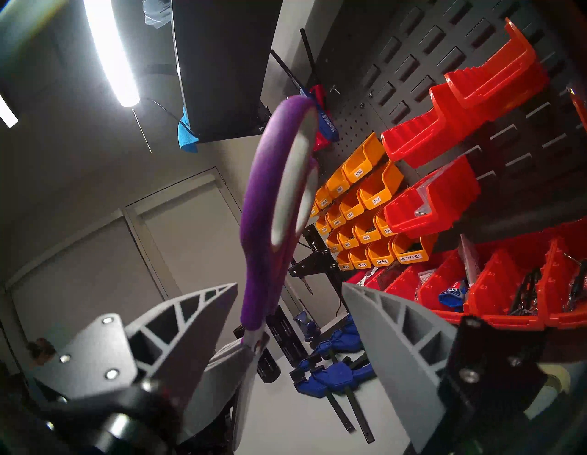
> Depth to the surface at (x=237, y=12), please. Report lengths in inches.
It's roughly 18.4 in from the lens.
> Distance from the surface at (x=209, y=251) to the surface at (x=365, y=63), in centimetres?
Approximately 218.9 cm.
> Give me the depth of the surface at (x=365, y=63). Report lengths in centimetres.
43.5 cm or so.
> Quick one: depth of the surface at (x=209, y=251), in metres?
That's 2.285 m.
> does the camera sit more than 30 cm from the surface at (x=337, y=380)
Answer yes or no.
yes
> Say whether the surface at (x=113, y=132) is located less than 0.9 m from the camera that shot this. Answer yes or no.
no
